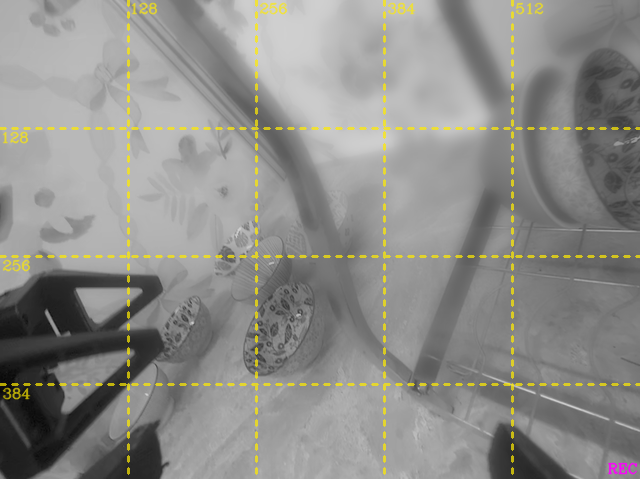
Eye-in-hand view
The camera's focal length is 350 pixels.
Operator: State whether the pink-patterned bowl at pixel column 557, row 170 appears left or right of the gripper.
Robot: right
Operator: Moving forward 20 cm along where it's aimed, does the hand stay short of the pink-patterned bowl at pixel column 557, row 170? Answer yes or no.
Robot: no
